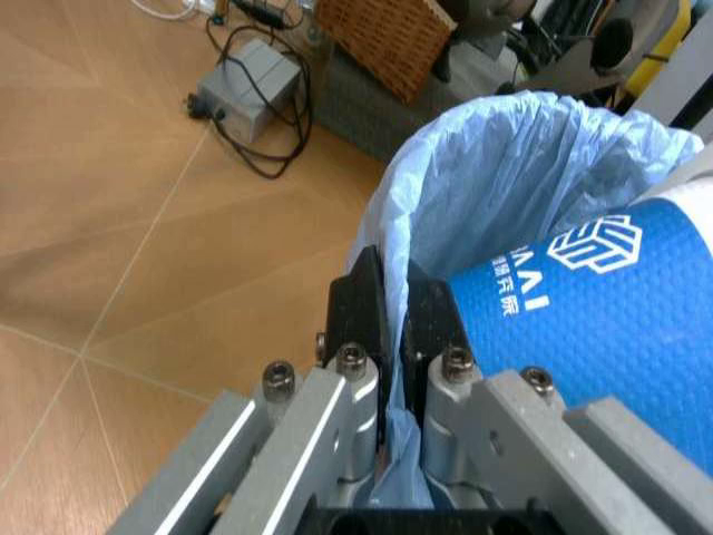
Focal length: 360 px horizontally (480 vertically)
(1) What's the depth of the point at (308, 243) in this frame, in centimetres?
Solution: 68.4
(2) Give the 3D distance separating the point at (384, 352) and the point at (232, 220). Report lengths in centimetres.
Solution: 59.4
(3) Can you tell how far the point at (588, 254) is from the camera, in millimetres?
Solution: 123
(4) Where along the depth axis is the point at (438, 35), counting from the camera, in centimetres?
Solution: 79.7
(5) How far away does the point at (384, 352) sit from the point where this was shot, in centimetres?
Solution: 9.5
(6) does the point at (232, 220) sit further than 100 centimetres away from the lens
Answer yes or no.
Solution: no
